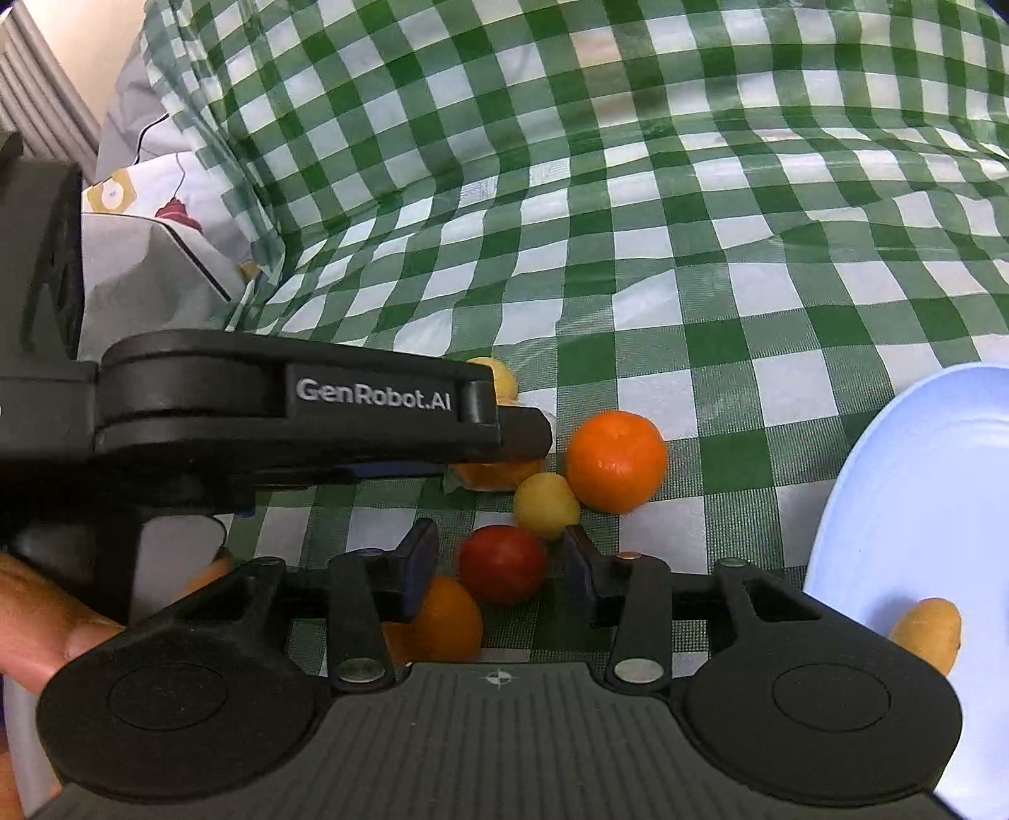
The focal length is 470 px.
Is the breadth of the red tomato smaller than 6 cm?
Yes.
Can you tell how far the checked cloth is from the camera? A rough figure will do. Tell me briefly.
Approximately 23 cm.
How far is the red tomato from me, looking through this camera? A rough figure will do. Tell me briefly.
Roughly 15 cm from the viewpoint.
